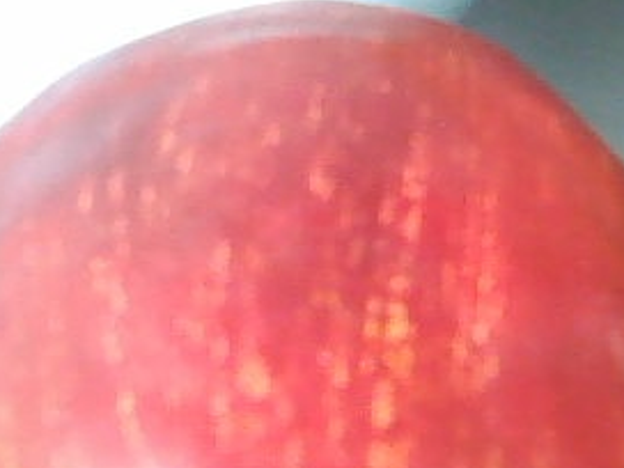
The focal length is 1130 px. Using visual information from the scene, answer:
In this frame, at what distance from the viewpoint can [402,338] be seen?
0.253 ft

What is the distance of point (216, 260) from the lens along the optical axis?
0.263ft

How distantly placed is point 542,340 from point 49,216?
3.7 centimetres

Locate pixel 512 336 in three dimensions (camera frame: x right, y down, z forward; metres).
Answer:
(0.014, 0.007, 0.079)

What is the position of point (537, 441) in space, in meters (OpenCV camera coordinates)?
(0.015, 0.014, 0.077)

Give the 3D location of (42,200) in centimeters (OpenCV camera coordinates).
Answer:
(-2.0, -0.3, 8.7)

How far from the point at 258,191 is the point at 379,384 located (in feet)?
0.057

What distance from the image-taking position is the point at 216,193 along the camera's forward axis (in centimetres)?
8.3

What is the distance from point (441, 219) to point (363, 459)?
19mm

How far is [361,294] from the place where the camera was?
0.078 m

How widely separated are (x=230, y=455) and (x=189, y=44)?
0.040 metres

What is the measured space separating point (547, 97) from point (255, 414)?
41 millimetres

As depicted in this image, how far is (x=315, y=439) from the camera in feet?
0.240

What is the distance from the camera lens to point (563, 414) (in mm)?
78

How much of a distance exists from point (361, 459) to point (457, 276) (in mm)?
15

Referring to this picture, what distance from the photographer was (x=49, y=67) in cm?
27.7

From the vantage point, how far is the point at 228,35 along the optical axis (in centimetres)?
9.9

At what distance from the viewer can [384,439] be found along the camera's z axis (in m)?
0.074
